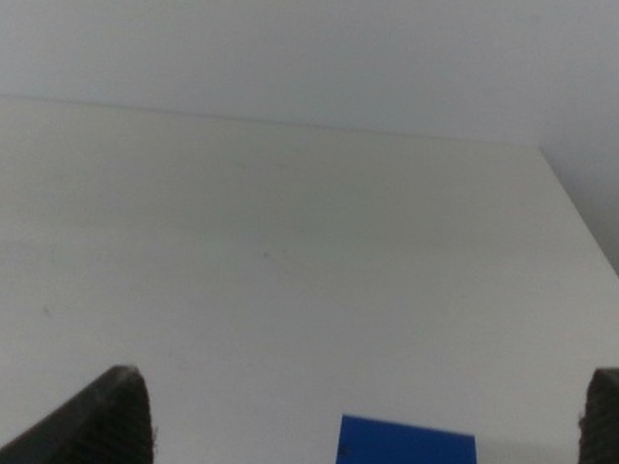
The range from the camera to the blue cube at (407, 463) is 26 cm.
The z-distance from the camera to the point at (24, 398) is 33 cm.
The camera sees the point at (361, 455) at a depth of 26 cm.
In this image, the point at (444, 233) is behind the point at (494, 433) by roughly 17 cm.
